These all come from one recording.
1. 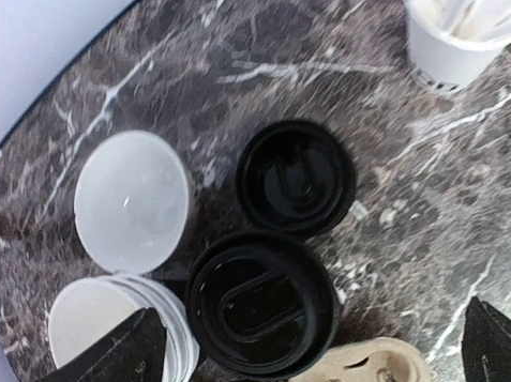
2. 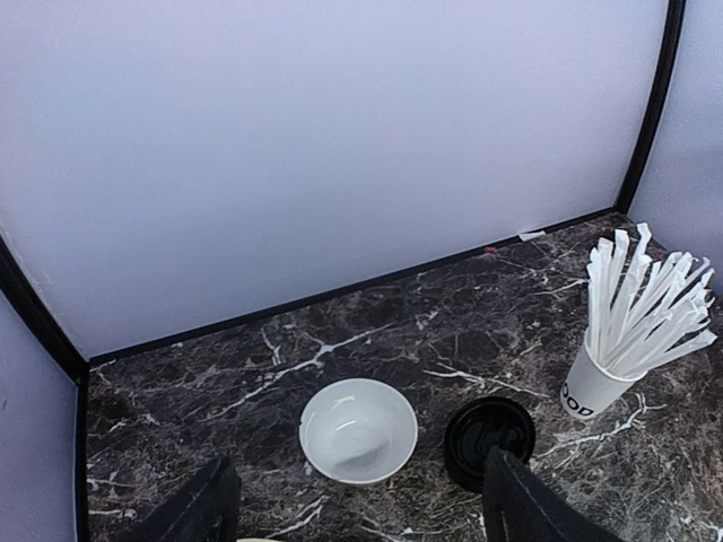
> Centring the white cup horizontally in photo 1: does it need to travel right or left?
Right.
